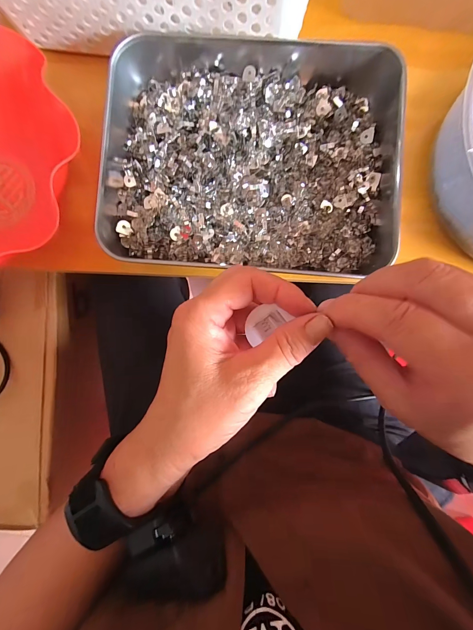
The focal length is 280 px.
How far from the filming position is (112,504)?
146 mm

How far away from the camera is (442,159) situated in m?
0.248

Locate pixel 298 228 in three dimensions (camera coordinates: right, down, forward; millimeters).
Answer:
(59, -83, 267)

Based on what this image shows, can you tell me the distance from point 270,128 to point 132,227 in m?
0.158

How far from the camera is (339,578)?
14.2 centimetres

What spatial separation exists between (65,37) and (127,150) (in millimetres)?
121

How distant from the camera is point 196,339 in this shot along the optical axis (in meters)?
0.142

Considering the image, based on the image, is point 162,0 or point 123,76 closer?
point 162,0

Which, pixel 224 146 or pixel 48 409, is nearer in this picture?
pixel 224 146

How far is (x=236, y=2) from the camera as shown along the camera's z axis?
0.697 feet

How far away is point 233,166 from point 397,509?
294mm

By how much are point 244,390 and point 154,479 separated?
6.8cm

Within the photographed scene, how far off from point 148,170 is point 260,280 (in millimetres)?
182

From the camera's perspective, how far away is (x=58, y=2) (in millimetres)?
229

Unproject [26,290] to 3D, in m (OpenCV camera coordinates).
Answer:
(-0.254, -0.029, 0.336)

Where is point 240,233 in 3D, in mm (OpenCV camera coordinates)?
(3, -78, 265)

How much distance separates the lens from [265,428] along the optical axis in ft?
0.927

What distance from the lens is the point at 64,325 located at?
0.353 meters

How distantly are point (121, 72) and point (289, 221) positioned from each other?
19.9cm

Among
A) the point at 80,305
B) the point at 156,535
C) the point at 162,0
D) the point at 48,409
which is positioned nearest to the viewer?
the point at 156,535

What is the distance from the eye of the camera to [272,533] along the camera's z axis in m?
0.161

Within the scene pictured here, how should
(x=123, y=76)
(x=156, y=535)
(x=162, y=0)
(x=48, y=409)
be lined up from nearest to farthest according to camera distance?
(x=156, y=535) → (x=162, y=0) → (x=123, y=76) → (x=48, y=409)
